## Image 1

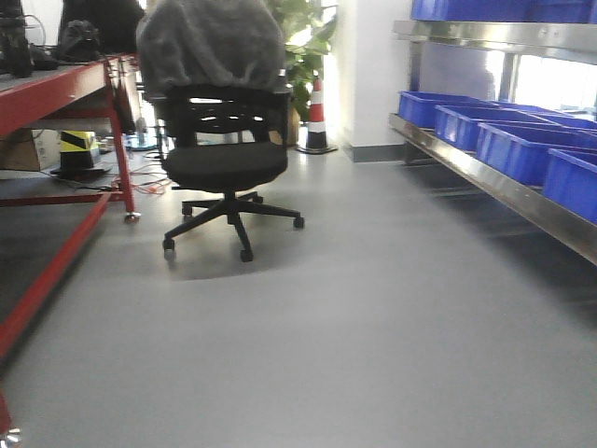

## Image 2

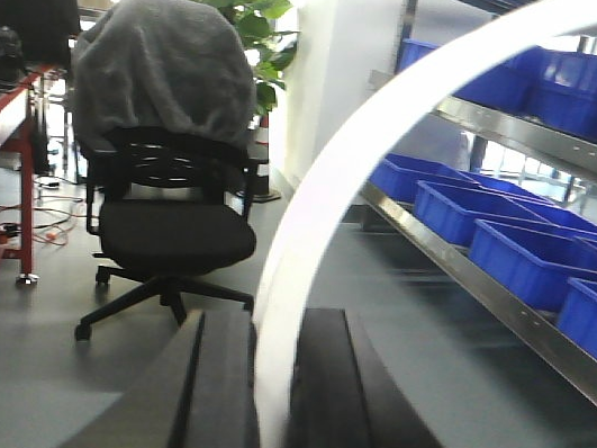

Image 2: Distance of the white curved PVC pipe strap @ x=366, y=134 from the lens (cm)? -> 10 centimeters
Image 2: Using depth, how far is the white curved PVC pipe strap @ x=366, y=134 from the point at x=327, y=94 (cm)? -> 273 centimeters
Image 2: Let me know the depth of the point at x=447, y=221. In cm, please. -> 217 centimeters
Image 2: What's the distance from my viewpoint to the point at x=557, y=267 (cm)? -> 177 centimeters
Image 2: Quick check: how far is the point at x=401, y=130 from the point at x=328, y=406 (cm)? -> 5 centimeters
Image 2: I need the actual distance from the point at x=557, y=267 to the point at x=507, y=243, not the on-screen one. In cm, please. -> 16 centimeters
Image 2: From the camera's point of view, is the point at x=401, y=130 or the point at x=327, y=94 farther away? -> The point at x=327, y=94
